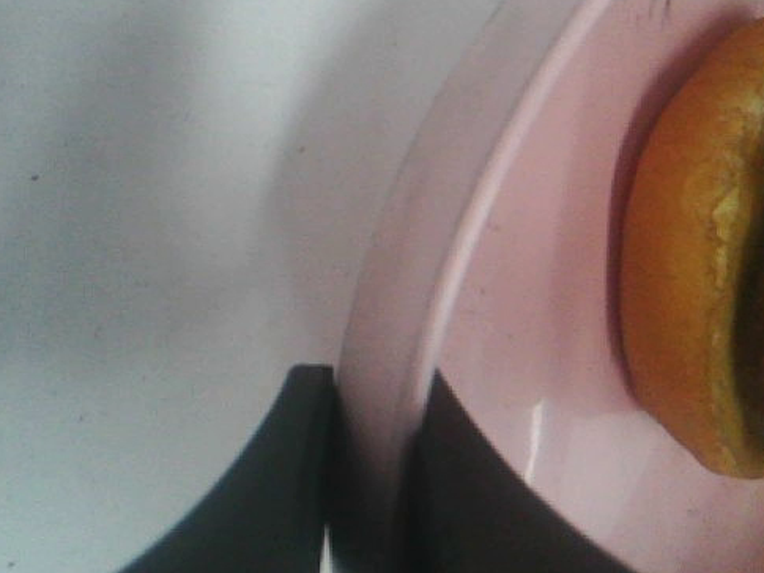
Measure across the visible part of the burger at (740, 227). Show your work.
Real span ≈ 8.6 cm
Endpoints: (730, 476), (750, 22)
Span in the image = sqrt((750 - 730)^2 + (476 - 22)^2) = 454 px
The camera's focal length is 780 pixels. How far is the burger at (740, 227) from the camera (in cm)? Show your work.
Distance from the camera = focal length * real span / span in the image = 780 * 8.6 / 454 = 14.8 cm
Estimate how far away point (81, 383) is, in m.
0.15
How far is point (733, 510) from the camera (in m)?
0.17
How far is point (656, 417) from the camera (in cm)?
16.0
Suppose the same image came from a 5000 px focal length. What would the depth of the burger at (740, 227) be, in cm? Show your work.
Distance from the camera = focal length * real span / span in the image = 5000 * 8.6 / 454 = 94.7 cm
